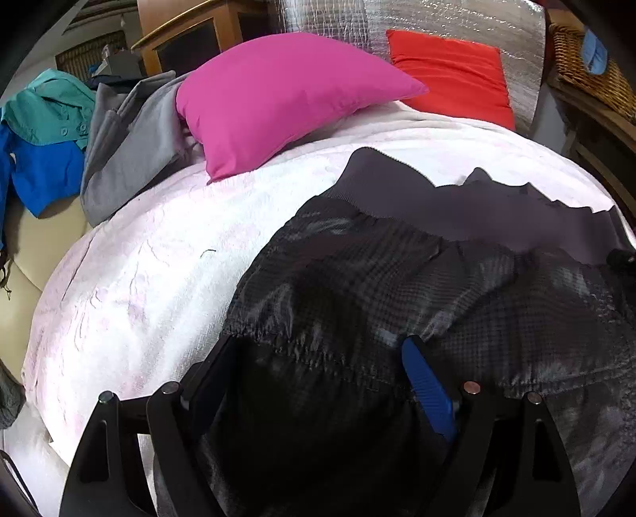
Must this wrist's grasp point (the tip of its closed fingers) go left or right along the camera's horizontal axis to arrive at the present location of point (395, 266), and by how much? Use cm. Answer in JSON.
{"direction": "right", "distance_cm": 4.5}

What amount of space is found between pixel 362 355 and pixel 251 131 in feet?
1.025

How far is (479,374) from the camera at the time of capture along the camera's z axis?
8.7 cm

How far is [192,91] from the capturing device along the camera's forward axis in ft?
1.029

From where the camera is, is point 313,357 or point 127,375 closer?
point 313,357

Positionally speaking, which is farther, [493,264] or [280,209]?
[280,209]

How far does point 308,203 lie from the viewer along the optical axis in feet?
0.606

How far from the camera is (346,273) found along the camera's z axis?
0.439 ft

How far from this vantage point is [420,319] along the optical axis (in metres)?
0.116

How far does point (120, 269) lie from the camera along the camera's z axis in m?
0.245

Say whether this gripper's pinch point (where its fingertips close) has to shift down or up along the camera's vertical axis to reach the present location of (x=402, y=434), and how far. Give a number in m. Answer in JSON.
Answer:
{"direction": "down", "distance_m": 0.040}

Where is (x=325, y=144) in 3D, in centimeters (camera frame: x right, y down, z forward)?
(1.2, -20.7, 35.5)

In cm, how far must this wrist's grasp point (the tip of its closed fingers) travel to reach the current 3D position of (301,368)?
2.5

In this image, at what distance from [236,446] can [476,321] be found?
0.133 m

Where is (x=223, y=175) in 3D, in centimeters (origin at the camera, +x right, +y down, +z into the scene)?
(-13.6, -14.0, 31.1)

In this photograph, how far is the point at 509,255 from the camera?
0.404 ft

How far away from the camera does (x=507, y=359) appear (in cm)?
8.3

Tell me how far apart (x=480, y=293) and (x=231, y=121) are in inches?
13.94

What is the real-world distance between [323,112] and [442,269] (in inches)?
11.63

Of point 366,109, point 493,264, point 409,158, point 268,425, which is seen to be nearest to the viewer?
point 268,425

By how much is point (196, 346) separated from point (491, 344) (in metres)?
0.191

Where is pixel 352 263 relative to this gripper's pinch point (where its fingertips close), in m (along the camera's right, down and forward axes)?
(0.020, -0.041, 0.008)

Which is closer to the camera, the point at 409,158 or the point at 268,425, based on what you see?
the point at 268,425

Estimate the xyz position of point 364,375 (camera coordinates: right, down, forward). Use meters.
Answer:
(0.021, 0.047, 0.105)

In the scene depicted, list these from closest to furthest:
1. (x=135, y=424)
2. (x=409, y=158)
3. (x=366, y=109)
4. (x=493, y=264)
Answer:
(x=135, y=424) < (x=493, y=264) < (x=409, y=158) < (x=366, y=109)

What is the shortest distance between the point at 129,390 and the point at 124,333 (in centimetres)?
6.2

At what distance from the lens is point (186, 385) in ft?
0.232
